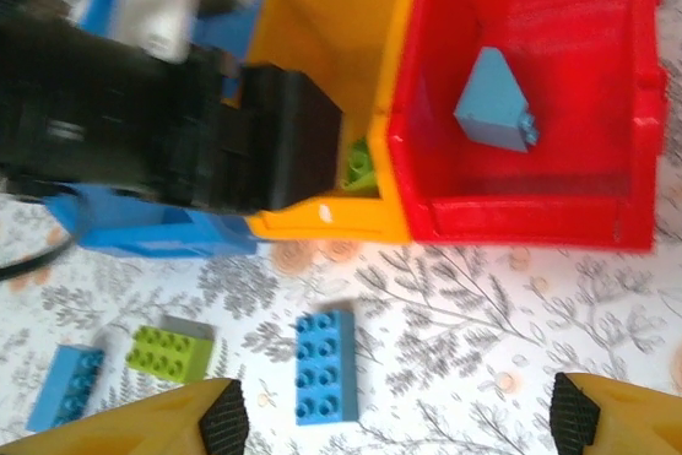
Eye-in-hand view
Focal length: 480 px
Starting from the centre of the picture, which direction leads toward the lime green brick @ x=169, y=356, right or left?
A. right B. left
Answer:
B
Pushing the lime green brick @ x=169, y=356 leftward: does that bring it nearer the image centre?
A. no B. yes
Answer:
A
